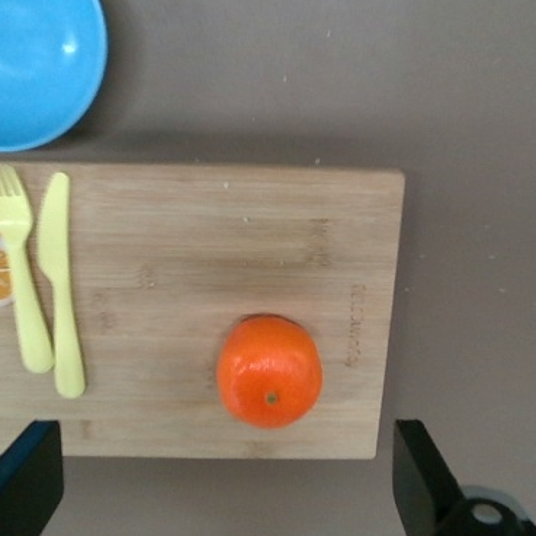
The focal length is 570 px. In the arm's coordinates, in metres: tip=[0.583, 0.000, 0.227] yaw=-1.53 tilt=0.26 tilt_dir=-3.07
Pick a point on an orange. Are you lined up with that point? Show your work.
Orange: at (268, 372)
Spot straight below the gripper: (245, 192)
Error right in the picture: about 0.013 m
Error up in the picture: about -0.104 m
Picture right, in the arm's axes = (cos(yaw), sin(yaw)) = (cos(-1.53), sin(-1.53)) = (0.041, -0.999)
Picture up, in the arm's axes = (-sin(yaw), cos(yaw)) = (0.999, 0.041)
Move = error right * picture right + error up * picture up = 0.013 * (0.041, -0.999) + (-0.104) * (0.999, 0.041) = (-0.103, -0.017) m
New position = tip + move = (0.583, 0.000) + (-0.103, -0.017) = (0.480, -0.017) m
Length of the move = sqrt((-0.103)^2 + (-0.017)^2) = 0.104 m
Lined up (within 0.02 m)? 0.104 >= 0.02, so no
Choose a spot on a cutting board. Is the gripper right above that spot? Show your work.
Cutting board: at (183, 250)
Spot straight below the gripper: (245, 192)
Error right in the picture: about -0.045 m
Error up in the picture: about -0.040 m
Picture right, in the arm's axes = (cos(yaw), sin(yaw)) = (cos(-1.53), sin(-1.53)) = (0.041, -0.999)
Picture up, in the arm's axes = (-sin(yaw), cos(yaw)) = (0.999, 0.041)
Move = error right * picture right + error up * picture up = -0.045 * (0.041, -0.999) + (-0.040) * (0.999, 0.041) = (-0.042, 0.043) m
New position = tip + move = (0.583, 0.000) + (-0.042, 0.043) = (0.541, 0.043) m
Length of the move = sqrt((-0.042)^2 + 0.043^2) = 0.060 m
Lined up (within 0.02 m)? 0.060 >= 0.02, so no
